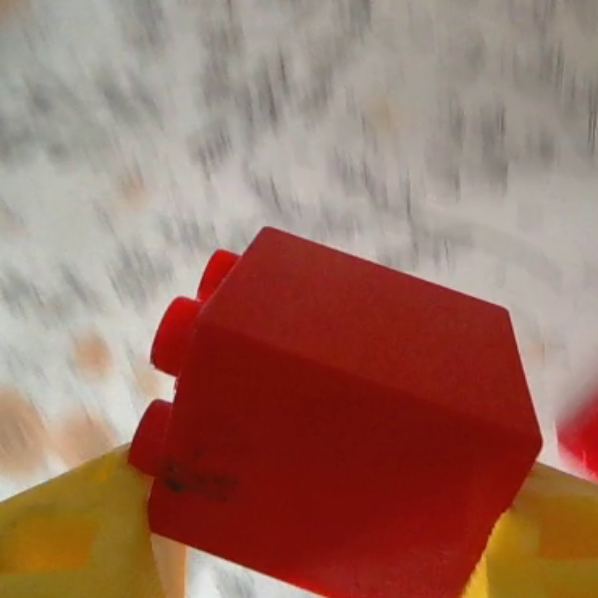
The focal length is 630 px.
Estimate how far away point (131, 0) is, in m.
0.23
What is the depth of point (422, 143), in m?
0.20
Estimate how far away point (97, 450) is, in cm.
25.3
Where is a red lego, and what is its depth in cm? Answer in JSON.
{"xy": [346, 442], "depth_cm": 6.9}
